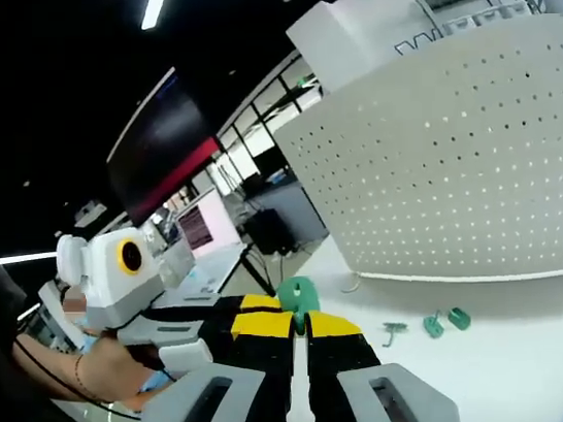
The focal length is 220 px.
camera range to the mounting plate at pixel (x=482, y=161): 6.9 inches.
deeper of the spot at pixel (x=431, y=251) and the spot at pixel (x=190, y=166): The spot at pixel (x=190, y=166).
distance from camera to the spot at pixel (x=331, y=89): 95.4 inches.
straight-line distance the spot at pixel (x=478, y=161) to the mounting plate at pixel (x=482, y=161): 0.2 inches.
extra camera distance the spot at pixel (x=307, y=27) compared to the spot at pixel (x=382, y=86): 72.1 inches.
